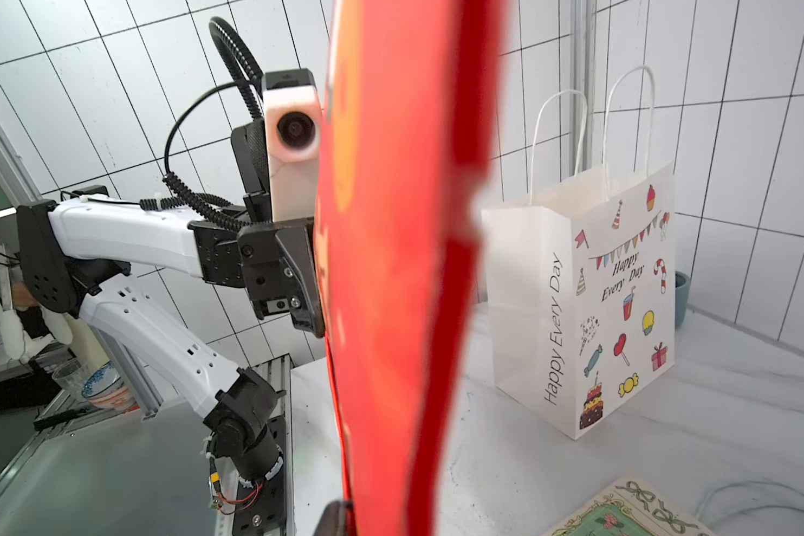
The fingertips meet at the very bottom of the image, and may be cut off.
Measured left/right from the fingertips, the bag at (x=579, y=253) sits 21 centimeters right.
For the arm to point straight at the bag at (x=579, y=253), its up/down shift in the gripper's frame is 3 centimeters down.
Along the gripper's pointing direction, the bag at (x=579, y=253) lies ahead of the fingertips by 29 centimeters.
